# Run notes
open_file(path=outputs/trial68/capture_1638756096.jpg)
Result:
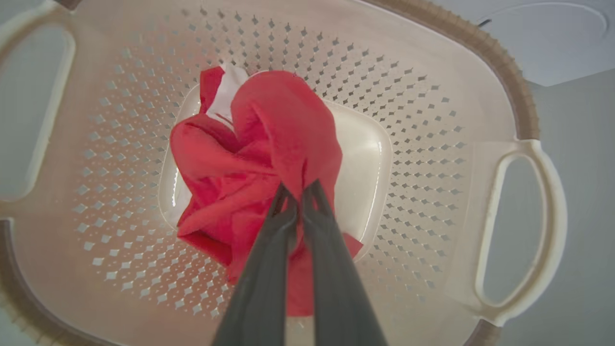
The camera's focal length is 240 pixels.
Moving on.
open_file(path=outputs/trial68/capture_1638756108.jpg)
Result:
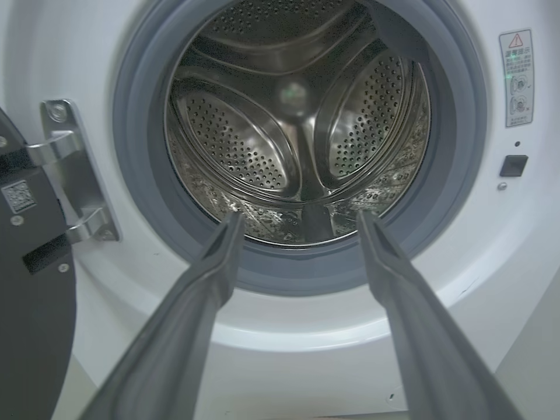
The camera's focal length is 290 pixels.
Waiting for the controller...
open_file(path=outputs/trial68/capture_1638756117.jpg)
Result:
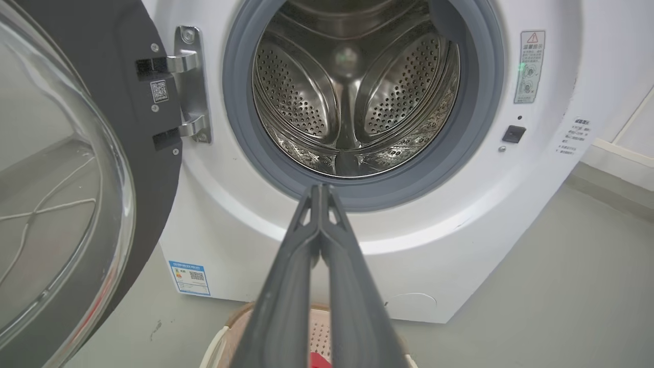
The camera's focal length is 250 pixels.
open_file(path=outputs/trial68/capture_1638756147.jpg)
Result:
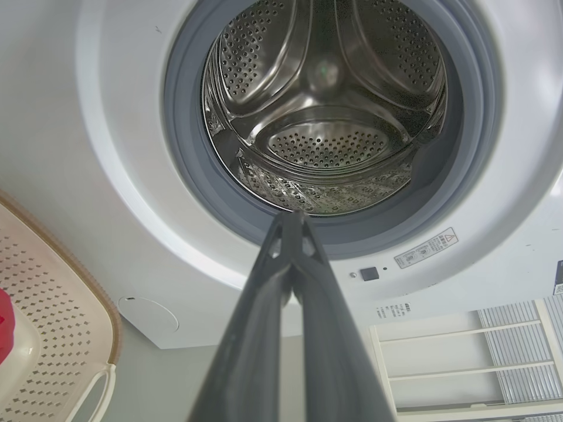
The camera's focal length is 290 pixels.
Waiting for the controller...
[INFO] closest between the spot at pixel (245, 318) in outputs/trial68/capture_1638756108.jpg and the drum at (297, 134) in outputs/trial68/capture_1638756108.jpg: the spot at pixel (245, 318) in outputs/trial68/capture_1638756108.jpg
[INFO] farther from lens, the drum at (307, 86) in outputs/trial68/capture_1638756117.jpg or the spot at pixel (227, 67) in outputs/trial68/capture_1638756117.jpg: the drum at (307, 86) in outputs/trial68/capture_1638756117.jpg
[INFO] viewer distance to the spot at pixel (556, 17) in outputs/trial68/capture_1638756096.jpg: 17.7 cm
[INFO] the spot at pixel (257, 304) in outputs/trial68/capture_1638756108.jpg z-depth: 37.0 cm
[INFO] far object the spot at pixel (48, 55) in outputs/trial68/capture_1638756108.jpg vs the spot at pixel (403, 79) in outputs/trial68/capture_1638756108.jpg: the spot at pixel (403, 79) in outputs/trial68/capture_1638756108.jpg
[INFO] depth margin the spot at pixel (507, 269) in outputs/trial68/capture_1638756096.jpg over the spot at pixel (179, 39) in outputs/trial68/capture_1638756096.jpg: 11.5 cm
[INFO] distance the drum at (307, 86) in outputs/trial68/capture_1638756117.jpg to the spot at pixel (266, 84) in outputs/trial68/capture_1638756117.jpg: 11.3 cm
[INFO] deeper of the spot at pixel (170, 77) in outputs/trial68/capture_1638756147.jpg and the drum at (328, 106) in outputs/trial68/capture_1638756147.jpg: the drum at (328, 106) in outputs/trial68/capture_1638756147.jpg
